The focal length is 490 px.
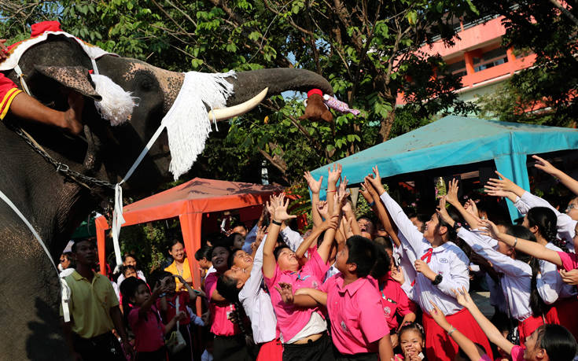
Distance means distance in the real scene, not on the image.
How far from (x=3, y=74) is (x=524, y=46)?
1073 cm

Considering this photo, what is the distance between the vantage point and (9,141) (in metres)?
2.40

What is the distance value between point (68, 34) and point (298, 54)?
24.7 feet

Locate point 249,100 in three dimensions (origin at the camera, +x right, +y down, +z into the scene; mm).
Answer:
(-236, -481, 2930)

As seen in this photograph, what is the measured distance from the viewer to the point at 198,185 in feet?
33.1

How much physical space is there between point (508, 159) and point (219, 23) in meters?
4.55

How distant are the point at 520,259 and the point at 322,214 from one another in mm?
1690

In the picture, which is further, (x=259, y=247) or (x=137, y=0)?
(x=137, y=0)

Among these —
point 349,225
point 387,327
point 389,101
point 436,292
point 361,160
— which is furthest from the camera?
point 389,101

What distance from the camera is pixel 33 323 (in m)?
2.10

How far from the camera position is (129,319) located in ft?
18.4

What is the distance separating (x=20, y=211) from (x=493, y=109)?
71.8ft

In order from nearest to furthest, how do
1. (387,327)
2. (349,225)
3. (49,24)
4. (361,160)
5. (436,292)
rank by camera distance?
1. (49,24)
2. (387,327)
3. (436,292)
4. (349,225)
5. (361,160)

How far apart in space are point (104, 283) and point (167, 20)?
19.1 ft

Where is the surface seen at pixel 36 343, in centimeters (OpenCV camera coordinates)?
(-108, 69, 208)

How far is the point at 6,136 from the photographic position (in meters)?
2.40

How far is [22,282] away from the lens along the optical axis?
2125 mm

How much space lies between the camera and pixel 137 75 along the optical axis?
2.76 metres

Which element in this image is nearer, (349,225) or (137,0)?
(349,225)

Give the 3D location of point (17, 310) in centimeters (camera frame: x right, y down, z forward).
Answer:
(-116, 55, 209)

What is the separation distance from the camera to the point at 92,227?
14.8 m

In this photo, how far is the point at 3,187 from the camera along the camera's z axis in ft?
7.46

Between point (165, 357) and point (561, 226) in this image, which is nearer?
point (561, 226)
